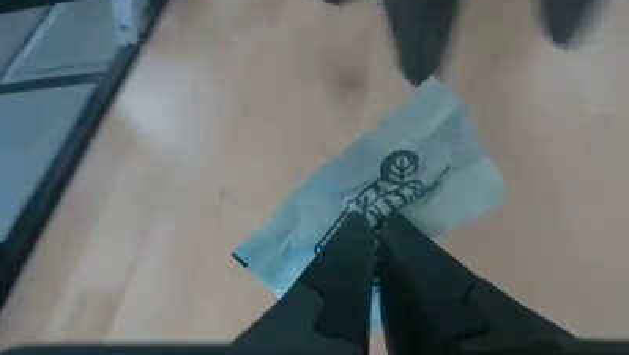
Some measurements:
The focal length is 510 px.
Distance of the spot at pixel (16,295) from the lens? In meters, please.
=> Approx. 0.351 m.
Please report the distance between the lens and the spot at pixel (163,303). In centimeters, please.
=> Approx. 31.3 cm.
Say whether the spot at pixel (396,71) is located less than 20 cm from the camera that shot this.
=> No.
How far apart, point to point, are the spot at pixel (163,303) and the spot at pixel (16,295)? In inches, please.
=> Approx. 4.6 in.
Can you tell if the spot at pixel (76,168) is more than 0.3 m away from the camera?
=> Yes.
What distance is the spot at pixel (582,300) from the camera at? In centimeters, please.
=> Approx. 24.5 cm.
